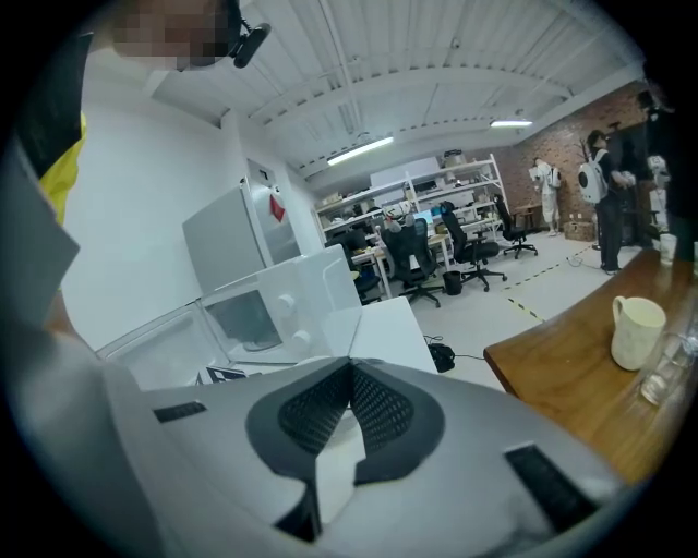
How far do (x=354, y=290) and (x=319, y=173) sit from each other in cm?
375.5

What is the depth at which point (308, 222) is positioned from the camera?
291.1 centimetres

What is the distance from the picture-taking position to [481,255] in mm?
1678

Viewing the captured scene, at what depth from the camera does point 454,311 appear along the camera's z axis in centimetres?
159.2

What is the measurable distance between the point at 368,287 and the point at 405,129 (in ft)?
10.520

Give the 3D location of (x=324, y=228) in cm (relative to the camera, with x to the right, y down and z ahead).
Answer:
(-52.7, -99.9, 333.6)

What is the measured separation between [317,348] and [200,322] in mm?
416

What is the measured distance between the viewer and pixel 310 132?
2062mm

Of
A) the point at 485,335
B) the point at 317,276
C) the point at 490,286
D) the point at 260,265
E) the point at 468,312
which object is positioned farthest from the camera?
the point at 490,286

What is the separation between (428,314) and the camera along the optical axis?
1.729m

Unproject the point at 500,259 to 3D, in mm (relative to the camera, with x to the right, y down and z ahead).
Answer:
(2552, -276, 2217)

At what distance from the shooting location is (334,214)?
3.612 metres

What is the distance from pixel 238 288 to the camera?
1.161ft

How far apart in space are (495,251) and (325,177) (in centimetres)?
350.7

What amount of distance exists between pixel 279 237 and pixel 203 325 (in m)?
0.640

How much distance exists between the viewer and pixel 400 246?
1.758 m

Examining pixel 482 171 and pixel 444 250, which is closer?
pixel 444 250

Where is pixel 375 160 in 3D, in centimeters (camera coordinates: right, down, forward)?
(56.6, -251.7, 313.6)

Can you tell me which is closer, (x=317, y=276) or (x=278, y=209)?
(x=317, y=276)

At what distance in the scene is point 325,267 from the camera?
371 mm

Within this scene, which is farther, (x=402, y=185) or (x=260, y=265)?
(x=402, y=185)

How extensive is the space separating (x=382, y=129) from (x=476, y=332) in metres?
3.479

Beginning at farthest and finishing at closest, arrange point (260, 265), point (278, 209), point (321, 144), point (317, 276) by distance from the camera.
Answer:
point (321, 144) → point (278, 209) → point (260, 265) → point (317, 276)
